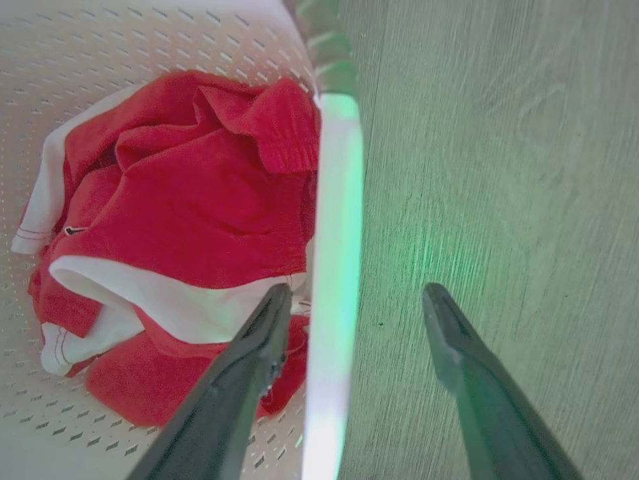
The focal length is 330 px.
[request] How much farther into the scene does the point at (34, 271) lie than the point at (176, 235)?
[reply] 7.8 cm.
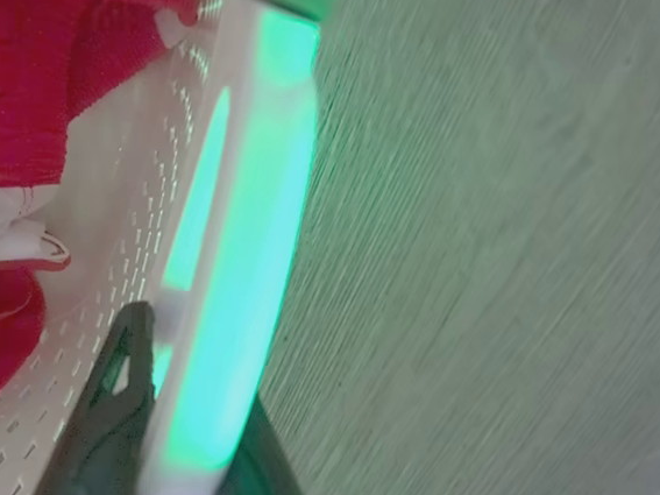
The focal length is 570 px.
[request] How much farther into the scene does the point at (321, 232) lie than the point at (64, 220)?
[reply] 7.4 cm.
